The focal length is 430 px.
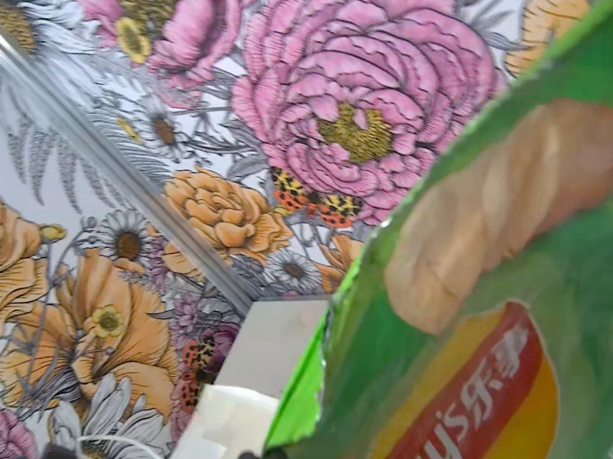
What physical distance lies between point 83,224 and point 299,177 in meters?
0.42

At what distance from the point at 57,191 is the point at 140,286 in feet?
0.76

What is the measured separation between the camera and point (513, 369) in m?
0.13

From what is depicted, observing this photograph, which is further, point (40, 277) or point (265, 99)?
point (40, 277)

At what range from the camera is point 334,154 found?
614mm

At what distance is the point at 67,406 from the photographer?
0.71 m

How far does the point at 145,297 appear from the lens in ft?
2.78

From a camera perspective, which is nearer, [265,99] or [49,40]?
[265,99]

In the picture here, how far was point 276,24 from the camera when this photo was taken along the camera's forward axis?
50.2 centimetres

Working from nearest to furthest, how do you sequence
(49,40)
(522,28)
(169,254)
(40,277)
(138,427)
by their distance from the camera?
(522,28) → (49,40) → (40,277) → (138,427) → (169,254)

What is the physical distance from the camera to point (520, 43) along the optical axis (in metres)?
0.43

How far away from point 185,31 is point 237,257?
0.49 metres

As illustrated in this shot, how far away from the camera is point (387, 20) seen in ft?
1.50

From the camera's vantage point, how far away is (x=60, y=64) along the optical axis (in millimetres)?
691

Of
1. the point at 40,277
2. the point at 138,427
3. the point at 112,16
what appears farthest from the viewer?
the point at 138,427

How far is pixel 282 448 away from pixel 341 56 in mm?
473

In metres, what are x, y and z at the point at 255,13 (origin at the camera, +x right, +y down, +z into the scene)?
(-0.064, -0.236, 0.502)

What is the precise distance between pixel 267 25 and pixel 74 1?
30.7 centimetres

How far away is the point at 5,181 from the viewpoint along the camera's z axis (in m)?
0.68

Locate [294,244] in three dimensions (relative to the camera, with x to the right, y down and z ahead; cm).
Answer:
(-2.8, 2.8, 81.5)

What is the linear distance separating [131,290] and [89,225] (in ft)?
0.47

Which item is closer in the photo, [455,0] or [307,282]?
[455,0]

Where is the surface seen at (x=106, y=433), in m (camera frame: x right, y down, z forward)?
(-0.371, 0.351, 0.757)
